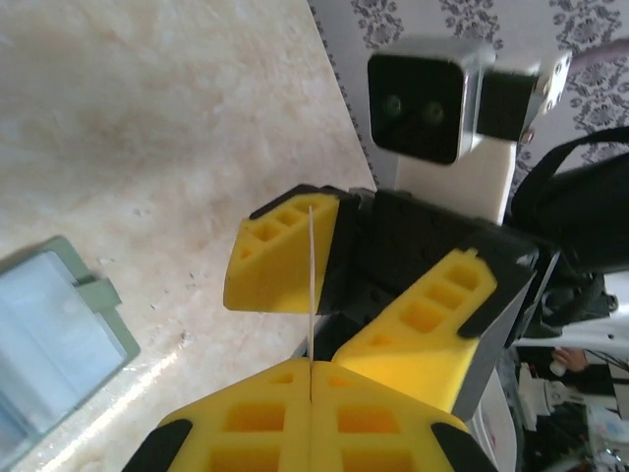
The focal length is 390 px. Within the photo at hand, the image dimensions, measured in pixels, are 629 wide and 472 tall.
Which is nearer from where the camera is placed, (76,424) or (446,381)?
(446,381)

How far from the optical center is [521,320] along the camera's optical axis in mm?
148

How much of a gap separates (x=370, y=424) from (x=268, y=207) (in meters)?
0.108

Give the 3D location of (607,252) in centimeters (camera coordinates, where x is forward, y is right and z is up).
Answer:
(18.1, 14.2, -0.6)

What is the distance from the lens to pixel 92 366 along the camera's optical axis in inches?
10.33

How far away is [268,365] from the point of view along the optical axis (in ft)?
1.340

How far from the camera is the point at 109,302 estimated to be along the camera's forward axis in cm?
28.1

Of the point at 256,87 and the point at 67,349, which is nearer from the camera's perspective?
the point at 67,349

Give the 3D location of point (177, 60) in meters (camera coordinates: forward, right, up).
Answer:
(0.378, -0.129, 0.176)

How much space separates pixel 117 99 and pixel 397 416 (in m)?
0.341

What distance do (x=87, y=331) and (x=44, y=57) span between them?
201 mm

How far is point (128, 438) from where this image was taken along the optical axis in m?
0.282

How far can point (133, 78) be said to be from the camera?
335 mm

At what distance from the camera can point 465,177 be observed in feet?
0.550

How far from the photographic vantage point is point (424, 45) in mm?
139

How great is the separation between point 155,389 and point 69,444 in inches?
2.61

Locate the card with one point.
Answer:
(312, 285)

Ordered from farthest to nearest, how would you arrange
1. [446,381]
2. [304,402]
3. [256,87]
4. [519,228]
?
[256,87], [519,228], [446,381], [304,402]
